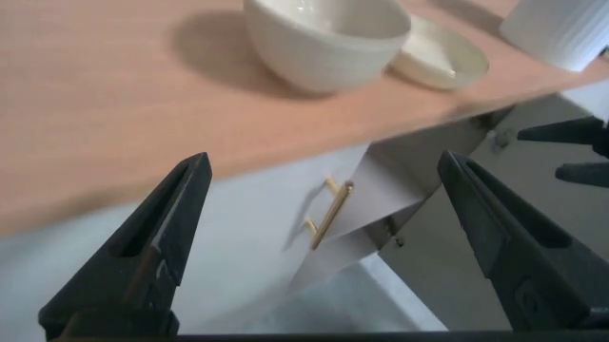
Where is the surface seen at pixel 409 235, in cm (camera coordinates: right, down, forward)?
(29.9, 17.0, 87.0)

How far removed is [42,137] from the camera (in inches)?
6.73

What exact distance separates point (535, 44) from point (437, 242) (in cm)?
49.1

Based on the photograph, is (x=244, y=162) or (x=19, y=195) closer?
(x=19, y=195)

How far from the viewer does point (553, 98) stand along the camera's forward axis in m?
0.51

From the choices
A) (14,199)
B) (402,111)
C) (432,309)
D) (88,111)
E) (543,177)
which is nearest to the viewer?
(14,199)

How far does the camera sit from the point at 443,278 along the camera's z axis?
828 millimetres

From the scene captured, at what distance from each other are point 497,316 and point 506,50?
0.62m

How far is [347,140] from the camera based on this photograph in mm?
245

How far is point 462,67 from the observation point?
0.42m

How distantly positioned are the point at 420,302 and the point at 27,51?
1.17 m

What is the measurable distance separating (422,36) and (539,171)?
0.34m

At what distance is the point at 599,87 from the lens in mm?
517

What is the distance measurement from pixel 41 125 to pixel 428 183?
0.77 metres

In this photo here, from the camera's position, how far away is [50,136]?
173 millimetres

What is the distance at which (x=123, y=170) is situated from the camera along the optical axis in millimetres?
168

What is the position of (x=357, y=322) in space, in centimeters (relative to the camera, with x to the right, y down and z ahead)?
(16.9, 46.4, 96.6)

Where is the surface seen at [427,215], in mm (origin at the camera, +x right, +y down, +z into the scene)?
(323, 105, 801)

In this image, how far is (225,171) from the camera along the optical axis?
0.631 feet

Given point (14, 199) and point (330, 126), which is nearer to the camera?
point (14, 199)

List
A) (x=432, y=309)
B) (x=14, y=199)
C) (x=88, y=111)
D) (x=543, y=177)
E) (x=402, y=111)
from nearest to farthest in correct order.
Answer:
1. (x=14, y=199)
2. (x=88, y=111)
3. (x=402, y=111)
4. (x=543, y=177)
5. (x=432, y=309)

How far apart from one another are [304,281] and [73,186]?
28.47 inches

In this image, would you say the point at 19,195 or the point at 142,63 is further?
the point at 142,63
